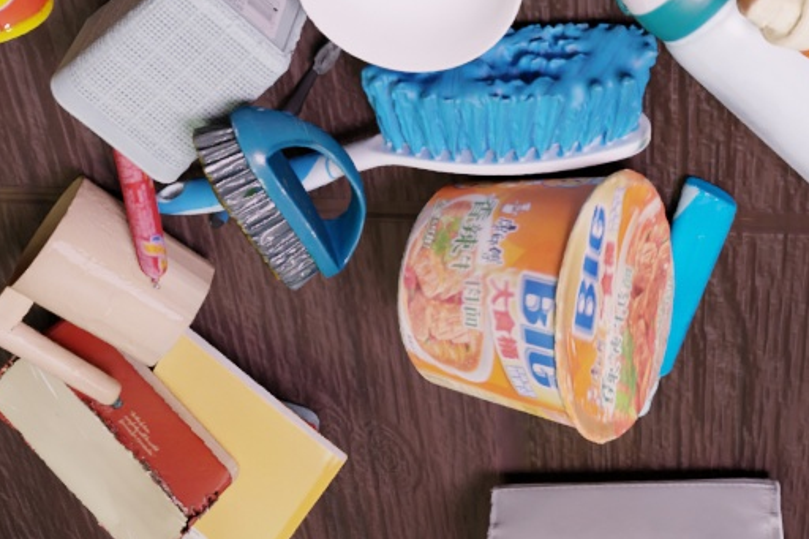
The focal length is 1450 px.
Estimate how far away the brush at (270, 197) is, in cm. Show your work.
Edges: (231, 112), (347, 263)
Actual span across the line of sight ≈ 10.5 cm
Span in pixels = √((347 − 231)² + (263 − 112)²) = 190 px
Depth = focal length × actual span ÷ span in pixels = 1450 × 10.5 ÷ 190 = 80.1 cm
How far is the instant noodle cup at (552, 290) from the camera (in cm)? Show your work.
Edges: (398, 306), (672, 306)
Actual span across the line of sight ≈ 15.7 cm
Span in pixels = 672 − 398 = 274 px
Depth = focal length × actual span ÷ span in pixels = 1450 × 15.7 ÷ 274 = 83.1 cm
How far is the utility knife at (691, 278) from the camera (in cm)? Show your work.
Edges: (721, 188), (659, 376)
Actual span across the line of sight ≈ 12.1 cm
Span in pixels = √((721 − 659)² + (376 − 188)²) = 198 px
Depth = focal length × actual span ÷ span in pixels = 1450 × 12.1 ÷ 198 = 88.6 cm
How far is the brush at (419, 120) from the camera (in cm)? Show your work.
Edges: (157, 196), (650, 135)
Actual span across the line of sight ≈ 28.4 cm
Span in pixels = √((650 − 157)² + (196 − 135)²) = 497 px
Depth = focal length × actual span ÷ span in pixels = 1450 × 28.4 ÷ 497 = 82.9 cm
